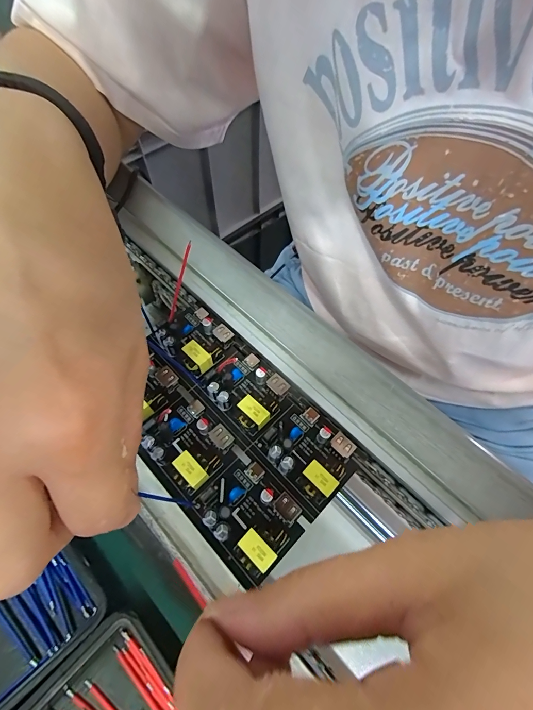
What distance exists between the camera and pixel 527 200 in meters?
0.16

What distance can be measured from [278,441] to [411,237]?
15.5cm

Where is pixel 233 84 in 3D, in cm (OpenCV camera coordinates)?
(-2.4, -20.2, 24.6)

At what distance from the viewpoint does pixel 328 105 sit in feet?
0.68

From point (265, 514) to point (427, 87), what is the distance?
238 mm

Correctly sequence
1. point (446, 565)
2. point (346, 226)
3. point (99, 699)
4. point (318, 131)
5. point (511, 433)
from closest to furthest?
point (446, 565)
point (99, 699)
point (318, 131)
point (346, 226)
point (511, 433)

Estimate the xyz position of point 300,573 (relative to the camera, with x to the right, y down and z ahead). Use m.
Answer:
(0.009, 0.061, 0.093)

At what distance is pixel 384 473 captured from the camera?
18.8 centimetres

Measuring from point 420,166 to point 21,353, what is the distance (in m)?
0.22

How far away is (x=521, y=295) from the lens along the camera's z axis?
0.18 m

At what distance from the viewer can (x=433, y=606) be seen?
6.9 centimetres

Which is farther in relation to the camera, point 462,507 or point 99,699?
point 462,507

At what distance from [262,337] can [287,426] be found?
2.40 inches

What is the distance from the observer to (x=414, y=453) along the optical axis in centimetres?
18.1

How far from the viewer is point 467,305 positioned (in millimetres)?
205

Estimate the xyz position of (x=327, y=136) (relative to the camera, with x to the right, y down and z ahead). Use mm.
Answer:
(41, -145, 220)

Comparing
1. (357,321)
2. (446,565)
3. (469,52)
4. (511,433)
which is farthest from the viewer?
(511,433)

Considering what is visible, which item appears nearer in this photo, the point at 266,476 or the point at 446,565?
the point at 446,565

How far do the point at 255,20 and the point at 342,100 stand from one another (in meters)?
0.07

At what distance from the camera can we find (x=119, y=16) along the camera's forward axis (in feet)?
0.65

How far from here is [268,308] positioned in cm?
22.4

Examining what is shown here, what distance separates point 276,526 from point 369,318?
0.620 ft

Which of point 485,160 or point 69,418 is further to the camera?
point 485,160
